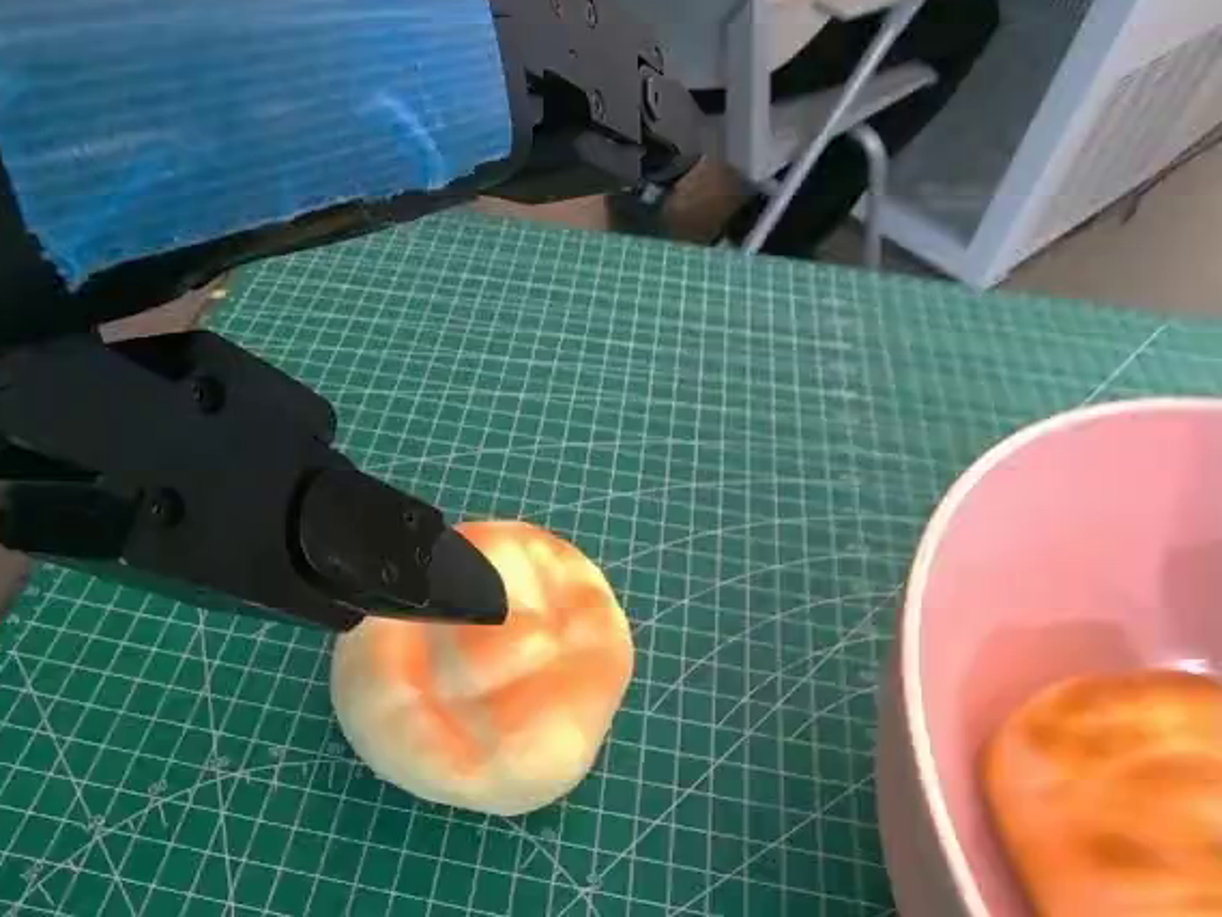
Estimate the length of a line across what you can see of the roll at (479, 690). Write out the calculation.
True size ≈ 7.4 cm
Endpoints: (384, 778), (603, 576)
Size in pixels = √((603 − 384)² + (778 − 576)²) = 298 px
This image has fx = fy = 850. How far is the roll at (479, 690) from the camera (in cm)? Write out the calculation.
Depth = focal length × true size / size in pixels = 850 × 7.4 / 298 = 21.1 cm
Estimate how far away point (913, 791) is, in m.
0.142
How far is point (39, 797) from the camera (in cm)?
21.8
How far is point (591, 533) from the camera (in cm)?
28.3
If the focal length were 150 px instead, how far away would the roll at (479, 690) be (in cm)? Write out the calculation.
Depth = focal length × true size / size in pixels = 150 × 7.4 / 298 = 3.7 cm
